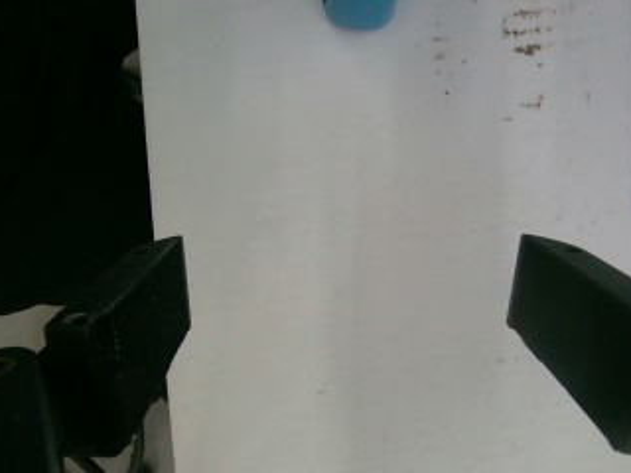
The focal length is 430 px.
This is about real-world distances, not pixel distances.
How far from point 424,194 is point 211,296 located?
148 mm

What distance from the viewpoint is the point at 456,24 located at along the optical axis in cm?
26.0

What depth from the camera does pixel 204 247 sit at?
267mm

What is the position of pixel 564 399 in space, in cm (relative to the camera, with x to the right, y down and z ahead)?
(16.2, 10.6, 27.9)

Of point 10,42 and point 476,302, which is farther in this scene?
point 10,42

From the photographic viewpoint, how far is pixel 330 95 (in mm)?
262

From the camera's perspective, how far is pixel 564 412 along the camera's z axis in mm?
279

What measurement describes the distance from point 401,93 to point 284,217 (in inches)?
4.11

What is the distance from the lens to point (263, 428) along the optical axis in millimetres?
276

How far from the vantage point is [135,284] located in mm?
75

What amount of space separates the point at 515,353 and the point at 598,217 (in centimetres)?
10.1

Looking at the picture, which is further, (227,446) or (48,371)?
(227,446)

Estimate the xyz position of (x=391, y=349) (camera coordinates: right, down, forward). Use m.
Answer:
(0.048, 0.072, 0.274)

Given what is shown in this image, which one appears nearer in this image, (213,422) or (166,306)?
(166,306)

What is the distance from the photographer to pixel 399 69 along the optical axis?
0.262 metres

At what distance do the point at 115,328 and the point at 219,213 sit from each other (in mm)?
202

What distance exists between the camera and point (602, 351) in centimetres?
7.4

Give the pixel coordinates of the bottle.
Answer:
(359, 12)
